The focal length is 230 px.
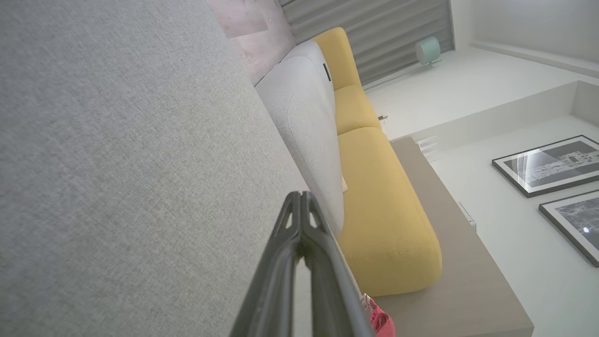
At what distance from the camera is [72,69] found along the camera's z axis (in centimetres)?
12.8

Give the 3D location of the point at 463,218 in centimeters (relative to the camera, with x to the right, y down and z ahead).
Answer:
(84.4, 20.5, 115.1)

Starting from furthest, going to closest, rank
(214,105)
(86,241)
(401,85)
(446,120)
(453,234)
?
(401,85)
(446,120)
(453,234)
(214,105)
(86,241)

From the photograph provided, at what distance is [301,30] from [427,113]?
2.248 m

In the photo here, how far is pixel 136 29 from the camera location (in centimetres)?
18.0

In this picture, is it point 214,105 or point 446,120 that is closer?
point 214,105

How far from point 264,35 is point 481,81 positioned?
83.96 inches

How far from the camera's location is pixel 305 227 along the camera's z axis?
8.0 cm

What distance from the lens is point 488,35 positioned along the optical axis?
280.7cm

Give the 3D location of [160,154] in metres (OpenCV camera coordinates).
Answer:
(-0.102, -0.018, 0.167)

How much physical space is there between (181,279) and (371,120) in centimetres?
186.7

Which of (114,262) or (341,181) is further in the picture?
(341,181)

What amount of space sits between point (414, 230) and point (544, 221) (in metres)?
1.011

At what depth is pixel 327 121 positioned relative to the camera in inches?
43.48

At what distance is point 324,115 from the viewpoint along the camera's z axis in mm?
1100

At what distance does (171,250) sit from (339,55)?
2.959m

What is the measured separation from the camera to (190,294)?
0.160m

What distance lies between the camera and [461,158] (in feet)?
6.170

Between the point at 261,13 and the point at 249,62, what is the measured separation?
97.3 centimetres

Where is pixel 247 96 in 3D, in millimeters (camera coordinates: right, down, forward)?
(-78, -125, 347)

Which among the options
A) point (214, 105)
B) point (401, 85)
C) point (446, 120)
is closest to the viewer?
point (214, 105)

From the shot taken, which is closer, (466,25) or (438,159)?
(438,159)

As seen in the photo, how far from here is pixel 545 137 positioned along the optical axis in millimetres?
1671
